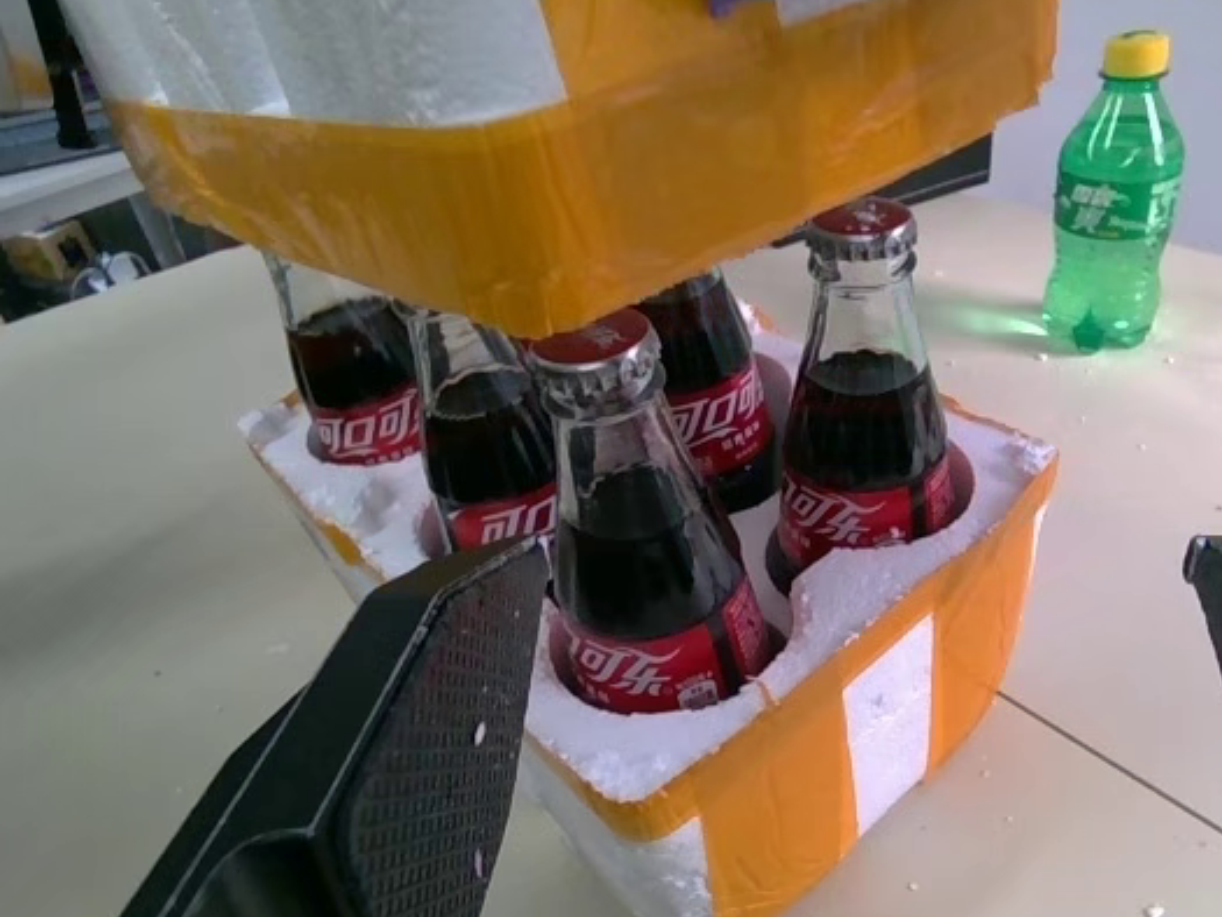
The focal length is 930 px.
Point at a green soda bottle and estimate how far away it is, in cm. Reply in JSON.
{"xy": [1113, 196], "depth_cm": 47.1}
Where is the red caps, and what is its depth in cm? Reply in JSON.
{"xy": [867, 229], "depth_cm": 21.9}
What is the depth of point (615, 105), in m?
0.133
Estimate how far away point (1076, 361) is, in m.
0.517
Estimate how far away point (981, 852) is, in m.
0.282
